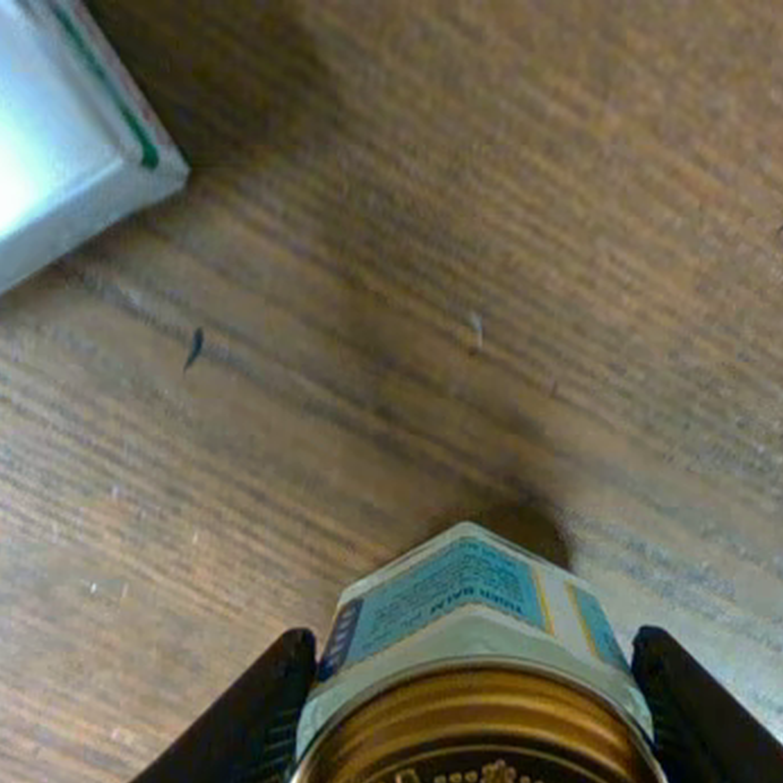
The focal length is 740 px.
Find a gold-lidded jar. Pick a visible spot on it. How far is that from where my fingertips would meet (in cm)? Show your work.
Where the fingertips would meet: pixel (477, 668), depth ≈ 9.5 cm
Gold-lidded jar: pixel (485, 738), depth ≈ 6.5 cm
Ahead = object depth − fingertip depth = 6.5 − 9.5 = -3.0 cm
Right of the fingertips ≈ 0.1 cm
Down from the fingertips ≈ -0.4 cm
Straight-line distance = √(ahead² + right² + down²) = √((-3.0)² + 0.1² + (-0.4)²) = 3.0 cm
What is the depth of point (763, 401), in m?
0.12
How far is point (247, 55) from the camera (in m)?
0.10
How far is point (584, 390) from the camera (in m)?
0.12
